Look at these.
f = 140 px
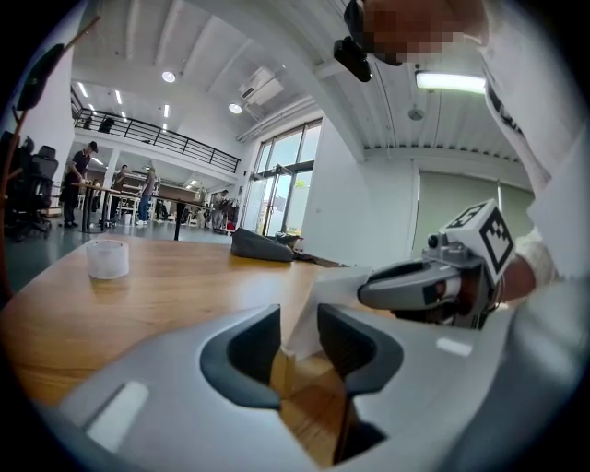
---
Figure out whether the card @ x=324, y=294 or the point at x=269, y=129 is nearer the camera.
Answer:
The card @ x=324, y=294.
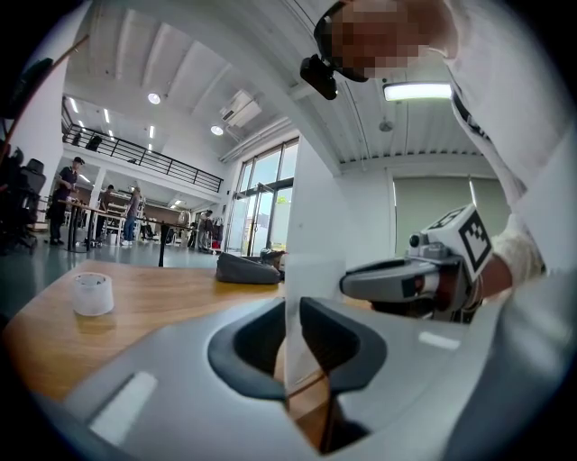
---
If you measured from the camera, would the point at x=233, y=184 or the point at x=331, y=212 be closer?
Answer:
The point at x=331, y=212.
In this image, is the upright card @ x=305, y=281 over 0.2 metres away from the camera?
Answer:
No.
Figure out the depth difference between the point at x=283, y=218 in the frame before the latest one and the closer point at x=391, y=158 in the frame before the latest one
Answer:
About 1.75 metres.
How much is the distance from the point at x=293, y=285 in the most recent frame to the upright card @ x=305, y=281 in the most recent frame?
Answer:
About 0.01 metres.
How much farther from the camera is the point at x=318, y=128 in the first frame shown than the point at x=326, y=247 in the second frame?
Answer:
0.91 metres.
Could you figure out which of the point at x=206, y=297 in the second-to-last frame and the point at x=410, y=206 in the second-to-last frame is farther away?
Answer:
The point at x=410, y=206 in the second-to-last frame.
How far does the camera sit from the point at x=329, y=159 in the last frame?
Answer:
About 2.38 metres.
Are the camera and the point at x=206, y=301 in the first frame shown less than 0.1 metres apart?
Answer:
No.
